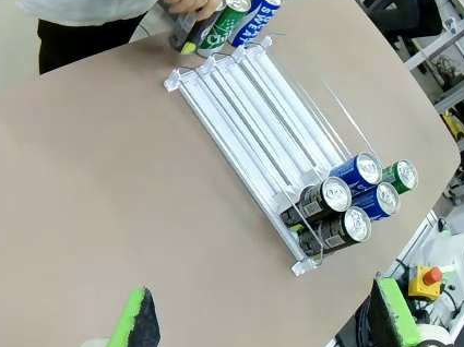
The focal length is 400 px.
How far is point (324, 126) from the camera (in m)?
0.759
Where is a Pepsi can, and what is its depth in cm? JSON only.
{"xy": [380, 203], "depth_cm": 55.4}
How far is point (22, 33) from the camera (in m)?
1.436
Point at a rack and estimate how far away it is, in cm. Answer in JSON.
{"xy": [247, 95], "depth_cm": 68.7}
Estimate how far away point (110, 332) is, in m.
0.462
